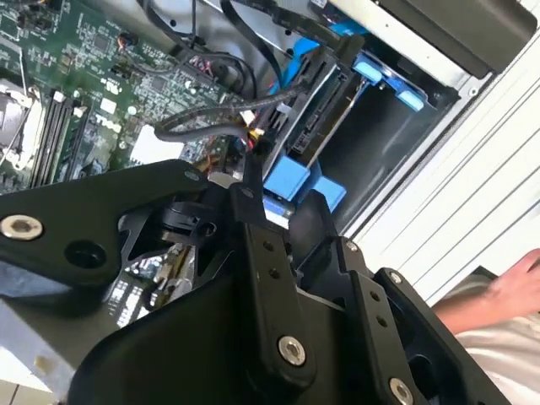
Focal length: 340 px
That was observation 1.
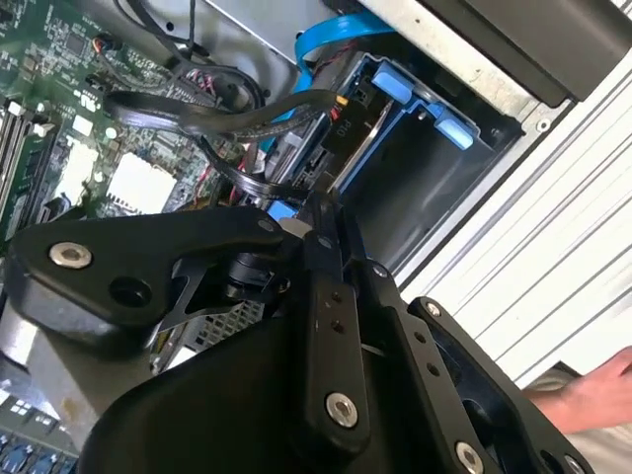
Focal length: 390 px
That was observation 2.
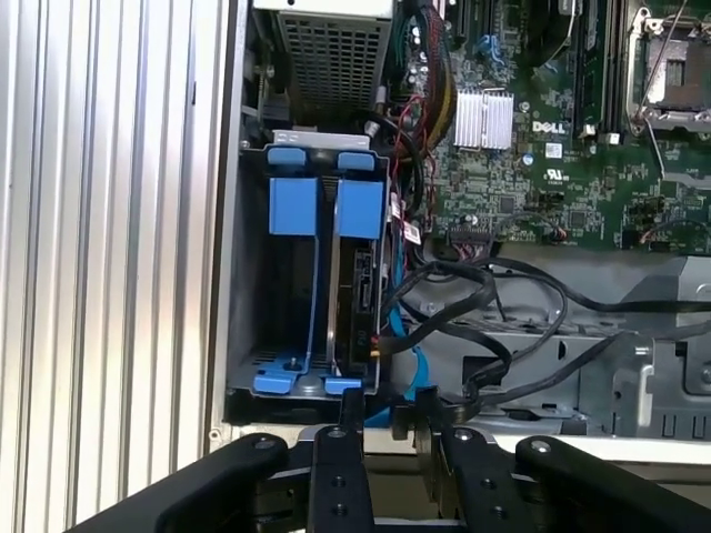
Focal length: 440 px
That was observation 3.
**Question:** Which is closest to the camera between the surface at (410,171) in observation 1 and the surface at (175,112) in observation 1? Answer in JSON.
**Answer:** {"value": "surface at (410,171) in observation 1"}

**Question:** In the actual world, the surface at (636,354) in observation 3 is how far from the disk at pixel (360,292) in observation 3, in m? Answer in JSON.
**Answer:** {"value_m": 0.137}

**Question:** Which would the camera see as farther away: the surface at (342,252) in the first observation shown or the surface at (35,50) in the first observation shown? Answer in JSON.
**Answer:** {"value": "surface at (35,50) in the first observation shown"}

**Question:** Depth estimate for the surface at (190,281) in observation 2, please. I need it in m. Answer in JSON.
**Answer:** {"value_m": 0.095}

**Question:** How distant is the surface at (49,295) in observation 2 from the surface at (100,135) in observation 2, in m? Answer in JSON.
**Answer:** {"value_m": 0.287}

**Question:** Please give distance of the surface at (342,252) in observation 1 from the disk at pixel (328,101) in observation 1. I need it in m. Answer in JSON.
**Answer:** {"value_m": 0.116}

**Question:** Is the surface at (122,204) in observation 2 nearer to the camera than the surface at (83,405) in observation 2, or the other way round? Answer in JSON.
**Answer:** {"value": "surface at (83,405) in observation 2"}

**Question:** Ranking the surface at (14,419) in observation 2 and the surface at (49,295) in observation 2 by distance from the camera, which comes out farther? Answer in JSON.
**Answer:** {"value": "surface at (14,419) in observation 2"}

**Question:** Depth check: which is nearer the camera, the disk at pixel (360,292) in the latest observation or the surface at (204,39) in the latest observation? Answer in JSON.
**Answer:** {"value": "disk at pixel (360,292) in the latest observation"}

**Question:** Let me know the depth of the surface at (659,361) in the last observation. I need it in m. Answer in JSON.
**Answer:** {"value_m": 0.267}

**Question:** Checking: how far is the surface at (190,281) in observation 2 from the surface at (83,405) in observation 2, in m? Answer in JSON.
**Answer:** {"value_m": 0.037}

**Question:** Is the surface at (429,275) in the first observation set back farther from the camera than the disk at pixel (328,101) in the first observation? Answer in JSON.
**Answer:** {"value": true}

